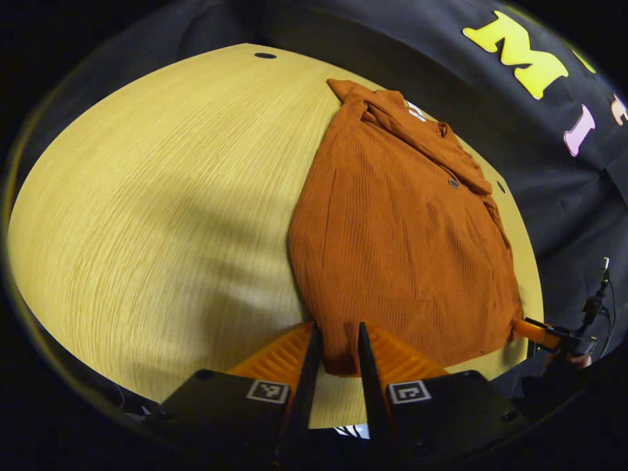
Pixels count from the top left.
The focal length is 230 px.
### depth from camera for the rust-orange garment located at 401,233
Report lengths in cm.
18.3 centimeters.

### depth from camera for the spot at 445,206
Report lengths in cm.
23.1 centimeters.

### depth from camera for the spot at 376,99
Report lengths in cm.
28.3 centimeters.

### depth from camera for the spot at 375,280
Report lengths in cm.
15.2 centimeters.

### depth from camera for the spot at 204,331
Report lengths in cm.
10.1 centimeters.

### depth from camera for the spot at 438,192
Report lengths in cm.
24.1 centimeters.

